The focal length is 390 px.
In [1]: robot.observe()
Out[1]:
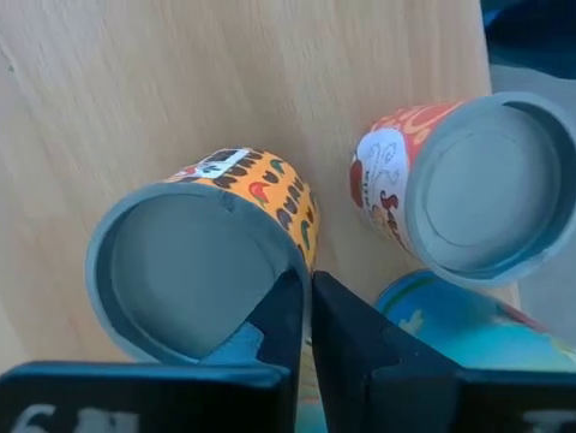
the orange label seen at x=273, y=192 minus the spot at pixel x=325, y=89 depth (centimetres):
-5.7
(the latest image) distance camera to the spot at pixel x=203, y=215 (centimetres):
10.5
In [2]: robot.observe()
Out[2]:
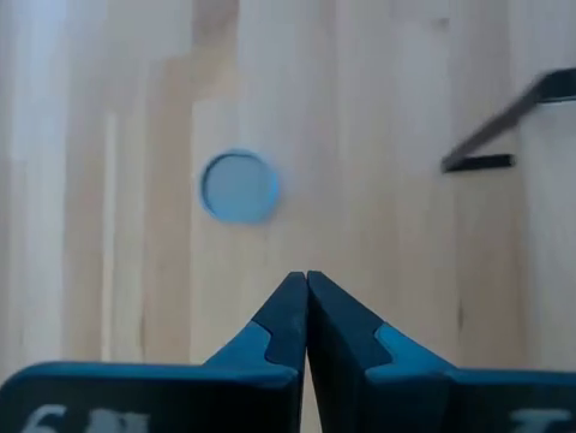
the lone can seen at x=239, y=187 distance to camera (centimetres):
34.1
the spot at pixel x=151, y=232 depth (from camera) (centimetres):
37.2
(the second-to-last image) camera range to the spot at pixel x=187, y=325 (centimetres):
11.4
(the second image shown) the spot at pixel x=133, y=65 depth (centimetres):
38.7
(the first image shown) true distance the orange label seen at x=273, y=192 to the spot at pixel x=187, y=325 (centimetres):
4.7
